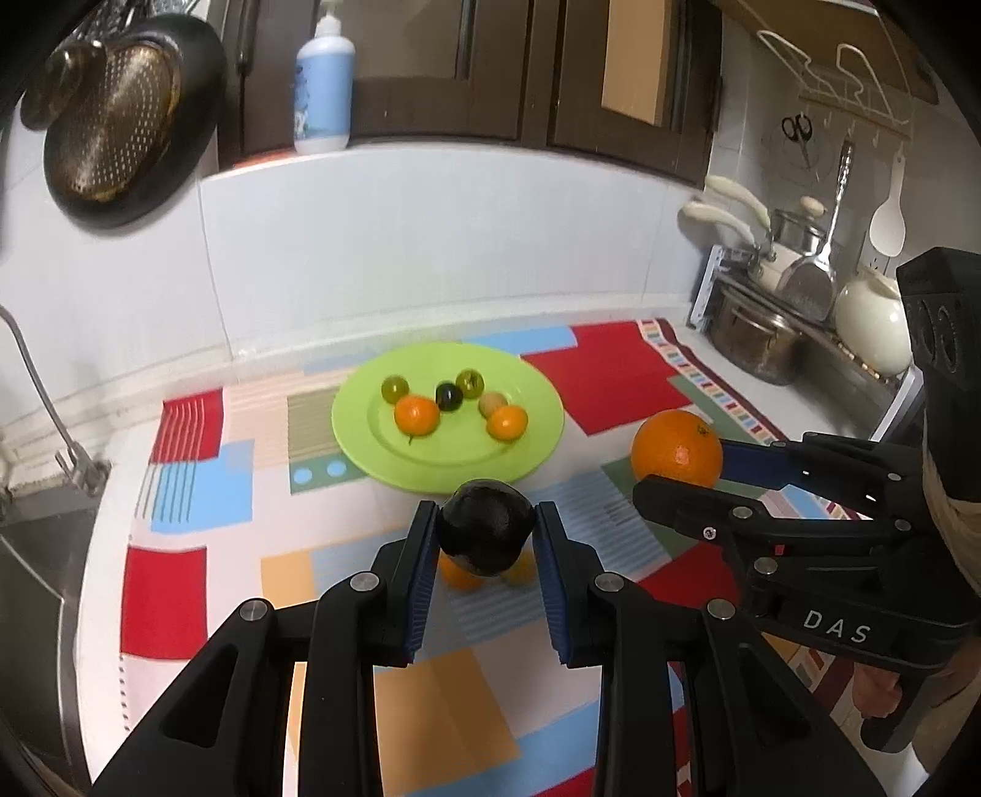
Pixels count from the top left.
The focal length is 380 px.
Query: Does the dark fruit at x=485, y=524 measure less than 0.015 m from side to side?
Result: Nope.
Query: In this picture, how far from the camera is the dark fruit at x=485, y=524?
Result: 0.103 m.
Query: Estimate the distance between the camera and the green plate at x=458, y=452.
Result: 0.324 m.
